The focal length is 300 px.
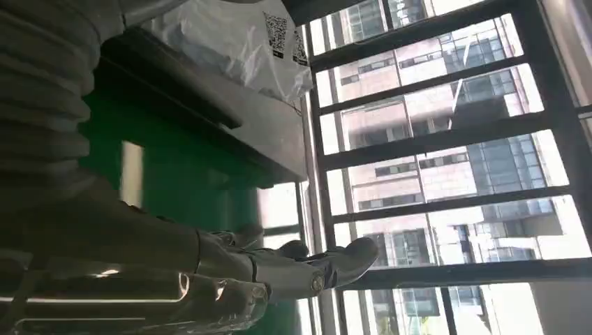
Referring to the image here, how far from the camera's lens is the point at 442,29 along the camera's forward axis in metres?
2.955

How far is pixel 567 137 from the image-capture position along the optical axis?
229.4 cm

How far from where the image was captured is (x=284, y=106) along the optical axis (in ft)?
2.589

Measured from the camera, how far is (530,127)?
2.445 metres

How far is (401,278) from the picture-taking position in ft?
8.893

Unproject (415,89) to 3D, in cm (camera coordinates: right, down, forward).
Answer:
(118.7, -80.0, 301.2)

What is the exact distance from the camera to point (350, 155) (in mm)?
3083

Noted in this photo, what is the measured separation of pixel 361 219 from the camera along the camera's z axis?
2991mm

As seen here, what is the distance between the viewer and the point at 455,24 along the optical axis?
114.43 inches

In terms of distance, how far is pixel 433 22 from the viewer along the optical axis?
2947 millimetres

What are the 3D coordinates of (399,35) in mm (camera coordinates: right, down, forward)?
(1050, -1360, 3053)

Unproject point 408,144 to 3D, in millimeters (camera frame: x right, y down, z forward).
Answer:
(1068, -242, 2867)

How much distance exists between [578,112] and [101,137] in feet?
10.310
